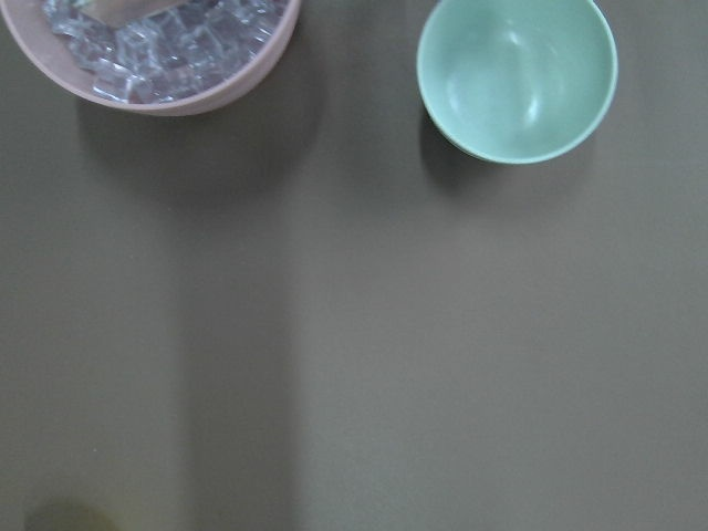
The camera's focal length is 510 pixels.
How far is the surface at x=253, y=372 from me, looking through this camera?
A: 25 centimeters
B: 41 centimeters
=> B
How far is the surface at x=137, y=339 away from the surface at x=205, y=408?
A: 14 centimeters
B: 8 centimeters
=> B
Please verify whether the lens is less than 19 centimeters from the surface at x=89, y=254.
A: No
B: Yes
=> A
what's the real distance the surface at x=77, y=158 to the surface at x=89, y=254
A: 8 centimeters
B: 17 centimeters
=> A
What's the z-distance of the surface at x=383, y=72 from the camera?
A: 41 centimeters
B: 84 centimeters
=> A
